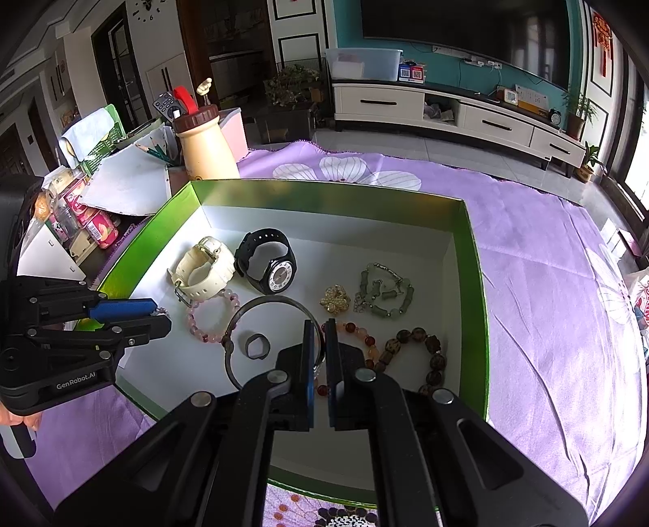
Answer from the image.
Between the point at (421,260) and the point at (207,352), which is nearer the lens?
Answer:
point at (207,352)
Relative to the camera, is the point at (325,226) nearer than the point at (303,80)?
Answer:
Yes.
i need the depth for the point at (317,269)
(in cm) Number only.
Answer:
23
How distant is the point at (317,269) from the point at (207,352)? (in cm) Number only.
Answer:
12
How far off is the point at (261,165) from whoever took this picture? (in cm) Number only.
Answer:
39
